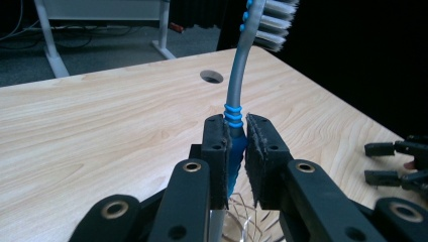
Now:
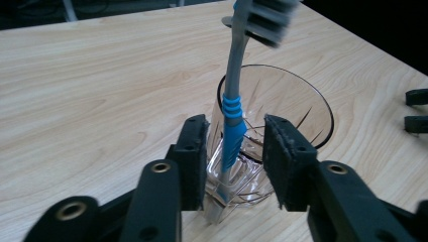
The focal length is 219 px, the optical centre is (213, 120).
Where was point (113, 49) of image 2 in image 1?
[94, 108]
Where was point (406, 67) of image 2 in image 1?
[364, 117]
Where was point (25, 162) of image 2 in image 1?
out of view
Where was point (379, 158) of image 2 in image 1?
hidden
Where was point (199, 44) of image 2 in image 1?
[178, 100]
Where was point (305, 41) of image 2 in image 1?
[276, 94]
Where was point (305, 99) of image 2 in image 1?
hidden
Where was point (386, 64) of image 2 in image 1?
[347, 114]
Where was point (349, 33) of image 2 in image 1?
[315, 85]
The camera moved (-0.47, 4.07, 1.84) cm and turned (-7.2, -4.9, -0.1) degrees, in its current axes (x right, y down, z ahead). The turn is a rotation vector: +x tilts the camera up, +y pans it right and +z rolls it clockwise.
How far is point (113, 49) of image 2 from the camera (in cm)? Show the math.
Same point in image 1: (94, 108)
Lens distortion: small
With the camera's turn undone = (94, 108) rotated by (7.2, 4.9, 0.1) degrees = (116, 81)
Disparity in y = 81 − 49 = 32 px
Pixels from centre = 81 − 120 = -39 px
Depth = (focal length × move down − pixels from centre × move ahead) ÷ disparity = (219 × 4.07 − (-39) × 1.84) ÷ 32 = (891.33 − (-71.76)) ÷ 32 = 963.09 ÷ 32 = 30.1 cm
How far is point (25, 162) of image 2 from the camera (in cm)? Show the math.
Same point in image 1: out of view, so can't triangulate
Estimated depth ≈ 18.6 cm
